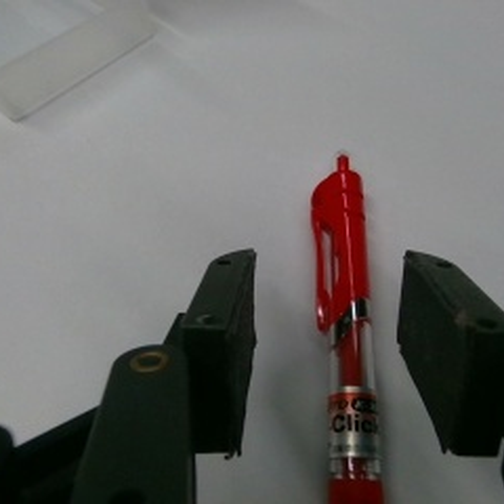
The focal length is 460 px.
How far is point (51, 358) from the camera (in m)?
0.118
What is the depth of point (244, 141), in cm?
15.8
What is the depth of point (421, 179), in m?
0.151
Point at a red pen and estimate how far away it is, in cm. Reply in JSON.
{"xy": [337, 198], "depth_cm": 13.4}
